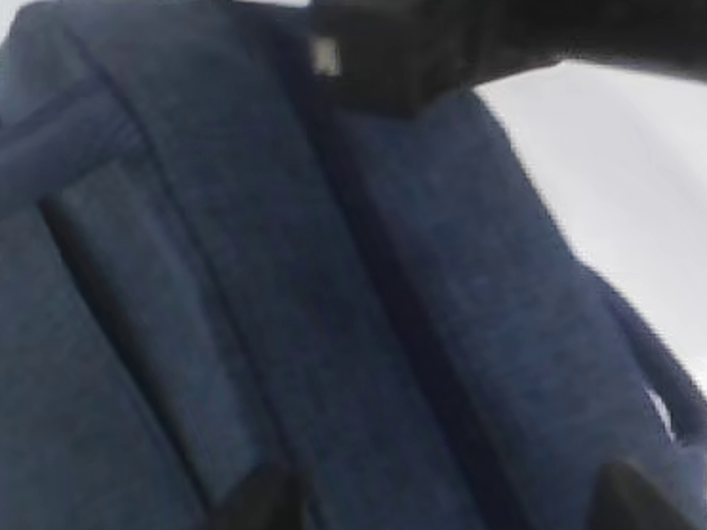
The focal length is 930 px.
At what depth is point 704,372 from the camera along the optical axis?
18.60 inches

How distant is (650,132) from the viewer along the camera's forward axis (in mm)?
540

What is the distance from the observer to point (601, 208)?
496mm

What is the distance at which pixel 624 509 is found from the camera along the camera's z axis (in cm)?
9.9

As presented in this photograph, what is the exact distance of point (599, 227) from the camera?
19.25 inches

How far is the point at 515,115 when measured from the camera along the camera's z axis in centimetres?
50.3
